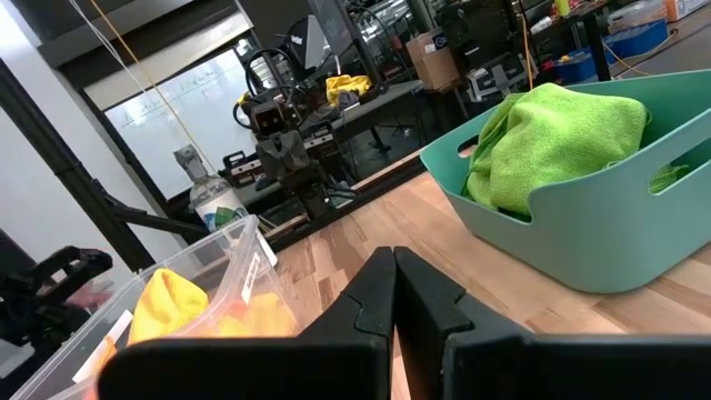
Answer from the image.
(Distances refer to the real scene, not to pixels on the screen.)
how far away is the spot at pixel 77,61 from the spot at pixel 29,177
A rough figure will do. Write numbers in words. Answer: One hundred fourteen centimetres
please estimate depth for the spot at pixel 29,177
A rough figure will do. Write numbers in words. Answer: Two hundred fifty-six centimetres
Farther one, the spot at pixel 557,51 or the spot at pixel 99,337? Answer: The spot at pixel 557,51
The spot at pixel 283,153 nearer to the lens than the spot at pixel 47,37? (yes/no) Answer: Yes
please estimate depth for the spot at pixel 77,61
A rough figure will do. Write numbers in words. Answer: Three hundred five centimetres
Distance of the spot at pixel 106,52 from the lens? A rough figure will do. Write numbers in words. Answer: Three hundred eight centimetres
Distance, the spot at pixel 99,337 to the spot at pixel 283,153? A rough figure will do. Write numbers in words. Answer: Thirty-one centimetres
